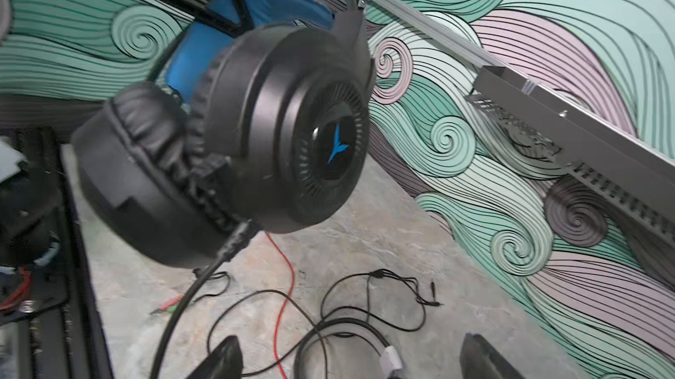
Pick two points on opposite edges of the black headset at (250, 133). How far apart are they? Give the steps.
Actual size ≈ 15.5 cm
Opposite edges: (118, 234), (367, 45)
Size in pixels = √((367 - 118)² + (234 - 45)²) = 313 px
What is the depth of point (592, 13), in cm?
50.3
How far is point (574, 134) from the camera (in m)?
0.431
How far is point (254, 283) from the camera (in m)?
0.508
